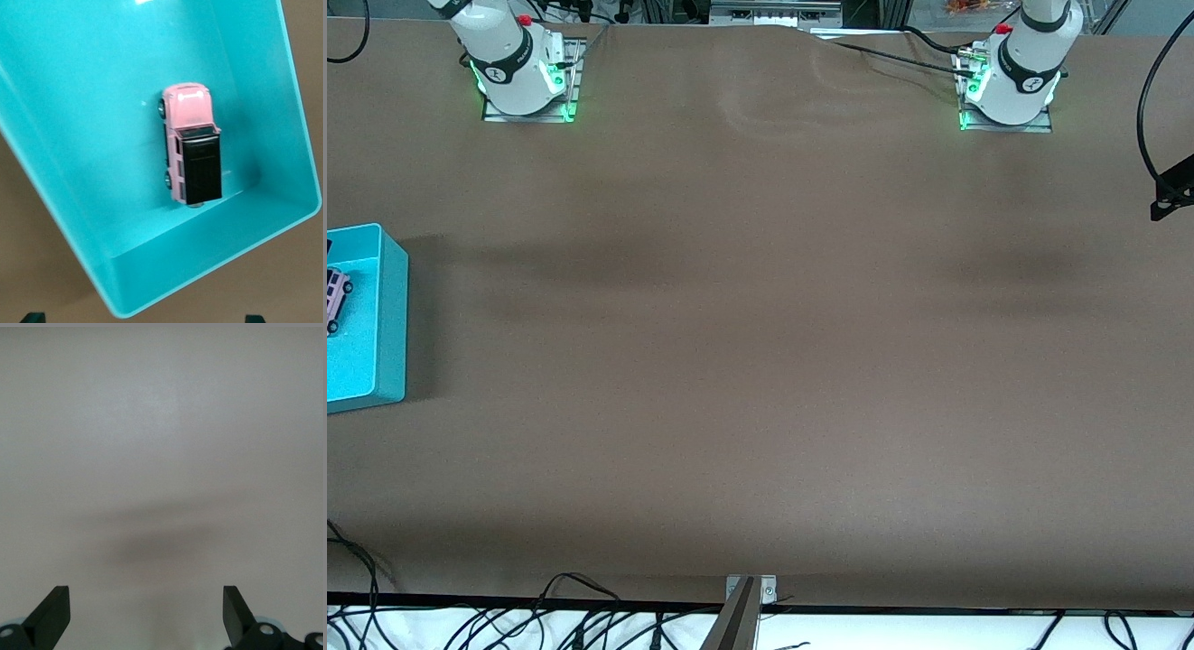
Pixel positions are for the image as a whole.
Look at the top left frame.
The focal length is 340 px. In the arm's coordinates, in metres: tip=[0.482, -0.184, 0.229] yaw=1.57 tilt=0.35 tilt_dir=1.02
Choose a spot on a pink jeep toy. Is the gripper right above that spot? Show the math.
Pink jeep toy: pixel (188, 144)
Spot straight below the gripper: (95, 194)
Gap right in the picture ~ 0.090 m
Gap up in the picture ~ 0.057 m
Picture right, in the arm's axes = (cos(yaw), sin(yaw)) = (cos(1.57), sin(1.57)) = (0.001, 1.000)
Picture up, in the arm's axes = (-sin(yaw), cos(yaw)) = (-1.000, 0.001)
Move = gap right * picture right + gap up * picture up = 0.090 * (0.001, 1.000) + 0.057 * (-1.000, 0.001) = (-0.057, 0.090) m
Goal = tip + move = (0.482, -0.184) + (-0.057, 0.090) = (0.425, -0.094) m
Length of the move = sqrt((-0.057)**2 + 0.090**2) = 0.107 m
Lined up (within 0.02 m)? 0.107 >= 0.02, so no
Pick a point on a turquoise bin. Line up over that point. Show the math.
Turquoise bin: pixel (284, 119)
Spot straight below the gripper: (95, 194)
Gap right in the picture ~ 0.181 m
Gap up in the picture ~ 0.081 m
Picture right, in the arm's axes = (cos(yaw), sin(yaw)) = (cos(1.57), sin(1.57)) = (0.001, 1.000)
Picture up, in the arm's axes = (-sin(yaw), cos(yaw)) = (-1.000, 0.001)
Move = gap right * picture right + gap up * picture up = 0.181 * (0.001, 1.000) + 0.081 * (-1.000, 0.001) = (-0.081, 0.181) m
Goal = tip + move = (0.482, -0.184) + (-0.081, 0.181) = (0.401, -0.003) m
Length of the move = sqrt((-0.081)**2 + 0.181**2) = 0.198 m
Lined up already (within 0.02 m)? 0.198 >= 0.02, so no
